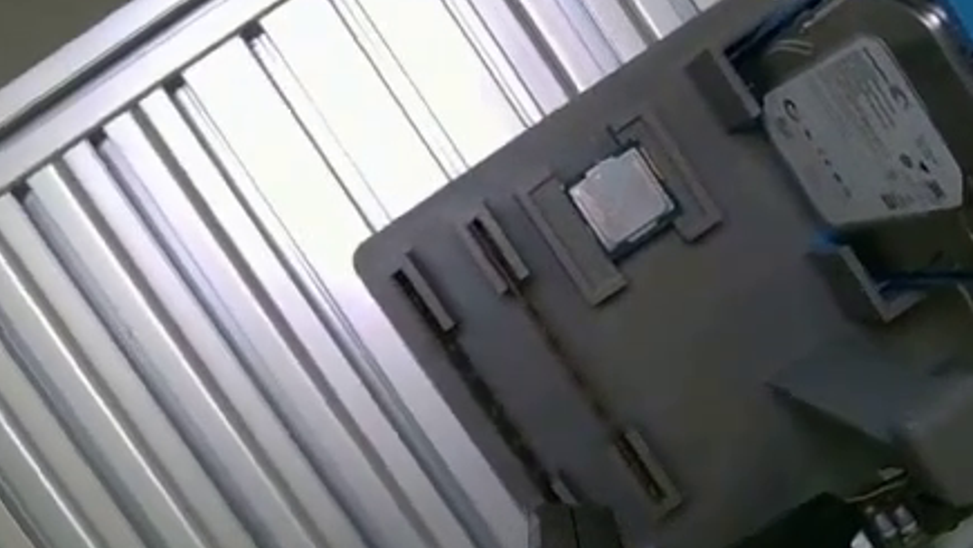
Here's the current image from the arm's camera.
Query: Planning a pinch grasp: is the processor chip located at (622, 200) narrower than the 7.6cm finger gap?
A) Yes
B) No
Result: A
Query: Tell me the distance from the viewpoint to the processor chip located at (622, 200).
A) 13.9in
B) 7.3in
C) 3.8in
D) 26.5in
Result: A
